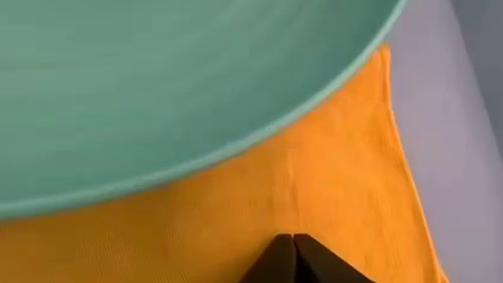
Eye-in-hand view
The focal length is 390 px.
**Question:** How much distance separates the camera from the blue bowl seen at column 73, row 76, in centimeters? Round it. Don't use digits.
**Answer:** nine centimetres

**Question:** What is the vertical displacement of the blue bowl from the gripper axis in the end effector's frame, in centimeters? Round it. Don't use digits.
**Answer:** five centimetres up

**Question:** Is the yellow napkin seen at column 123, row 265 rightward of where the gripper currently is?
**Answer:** no

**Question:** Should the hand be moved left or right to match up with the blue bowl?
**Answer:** left

